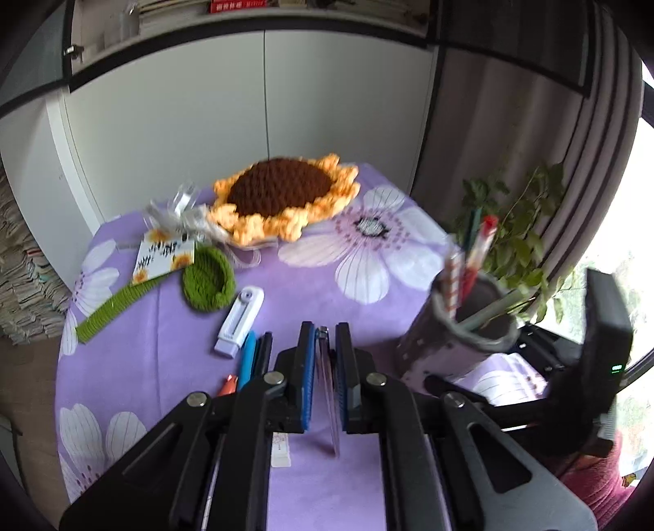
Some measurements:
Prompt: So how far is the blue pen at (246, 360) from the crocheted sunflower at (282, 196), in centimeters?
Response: 17.8 centimetres

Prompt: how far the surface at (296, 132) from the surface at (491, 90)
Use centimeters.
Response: 60.1 centimetres

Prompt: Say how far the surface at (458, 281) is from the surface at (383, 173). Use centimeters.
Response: 75.9 centimetres

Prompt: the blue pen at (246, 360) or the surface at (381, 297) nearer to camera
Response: the blue pen at (246, 360)

